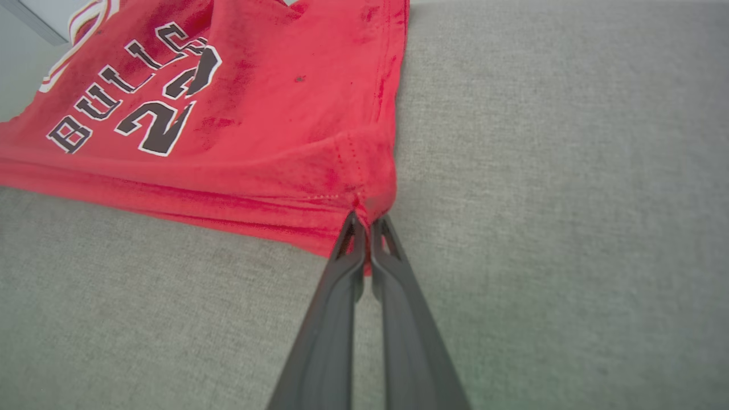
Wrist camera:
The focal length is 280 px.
Quick one: depth of the surface at (585, 100)?
A: 27.3 inches B: 6.2 inches C: 13.0 inches D: 3.0 inches
B
What's the range from the camera to the surface at (373, 363)?
A: 2.5 inches B: 4.6 inches
B
How far is the surface at (421, 118) away from the surface at (232, 96)?
A: 5.3 inches B: 3.6 inches
A
Looking at this photo, what's the depth of the surface at (482, 211)?
A: 5.4 inches B: 10.4 inches C: 20.0 inches
A
What's the distance from my viewpoint to the surface at (232, 96)?
A: 3.8 inches B: 7.9 inches
B
What is the distance between the camera and the surface at (421, 118)?
A: 6.7 inches B: 0.8 inches C: 3.2 inches D: 1.6 inches
A
